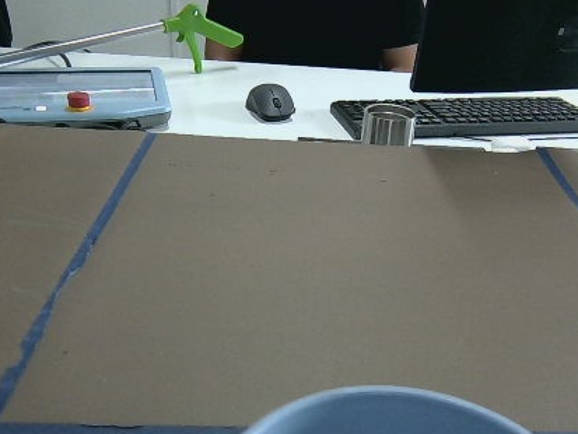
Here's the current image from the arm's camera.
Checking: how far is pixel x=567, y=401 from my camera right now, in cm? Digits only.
33.8
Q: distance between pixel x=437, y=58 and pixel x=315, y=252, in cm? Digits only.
33.8
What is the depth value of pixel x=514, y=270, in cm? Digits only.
45.9
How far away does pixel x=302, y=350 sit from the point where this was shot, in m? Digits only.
0.369
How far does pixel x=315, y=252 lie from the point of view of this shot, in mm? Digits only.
470
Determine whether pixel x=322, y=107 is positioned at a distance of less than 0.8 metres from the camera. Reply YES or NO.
NO.
